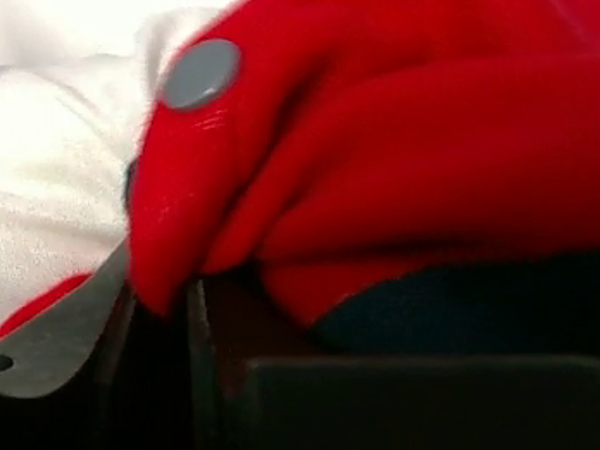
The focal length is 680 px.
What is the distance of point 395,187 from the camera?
0.373ft

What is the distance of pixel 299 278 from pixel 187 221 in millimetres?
23

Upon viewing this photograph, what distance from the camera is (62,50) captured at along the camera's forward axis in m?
0.425

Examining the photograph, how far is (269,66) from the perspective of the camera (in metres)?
0.113

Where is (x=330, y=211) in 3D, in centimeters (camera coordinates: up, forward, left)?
(0.2, 11.5, -0.5)

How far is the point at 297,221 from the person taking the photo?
115mm

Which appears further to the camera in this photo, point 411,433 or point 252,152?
point 252,152

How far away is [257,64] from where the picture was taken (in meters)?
0.113

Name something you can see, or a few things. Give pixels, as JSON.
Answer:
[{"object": "grey snap button", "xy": [202, 75]}, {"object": "pillowcase", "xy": [480, 123]}]

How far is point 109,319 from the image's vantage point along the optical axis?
0.090 meters

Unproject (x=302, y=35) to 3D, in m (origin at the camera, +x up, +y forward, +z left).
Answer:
(0.033, 0.117, 0.000)

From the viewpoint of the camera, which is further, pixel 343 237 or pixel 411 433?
pixel 343 237

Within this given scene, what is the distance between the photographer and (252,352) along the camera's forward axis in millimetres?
81

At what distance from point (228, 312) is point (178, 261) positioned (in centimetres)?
1.8

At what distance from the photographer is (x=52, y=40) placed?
0.430m

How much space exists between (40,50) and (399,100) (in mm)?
385

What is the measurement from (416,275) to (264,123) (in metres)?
0.037
